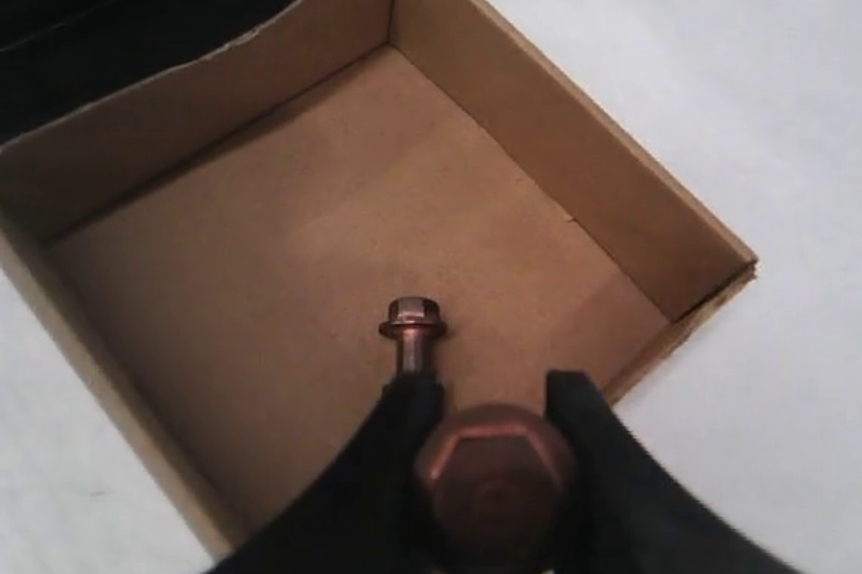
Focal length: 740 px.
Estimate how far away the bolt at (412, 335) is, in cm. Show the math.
Real span ≈ 1.5 cm
Edge pixels: (396, 341), (444, 324)
Apparent span = √((444 − 396)² + (341 − 324)²) = 51 px
Distance = focal length × real span / apparent span = 740 × 1.5 / 51 = 21.8 cm
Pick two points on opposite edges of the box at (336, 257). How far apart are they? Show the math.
Real span ≈ 14.9 cm
Edge pixels: (90, 386), (606, 116)
Apparent span = √((606 − 90)² + (386 − 116)²) = 582 px
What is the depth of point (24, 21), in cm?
26.4
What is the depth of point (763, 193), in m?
0.274
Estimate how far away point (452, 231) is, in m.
0.247
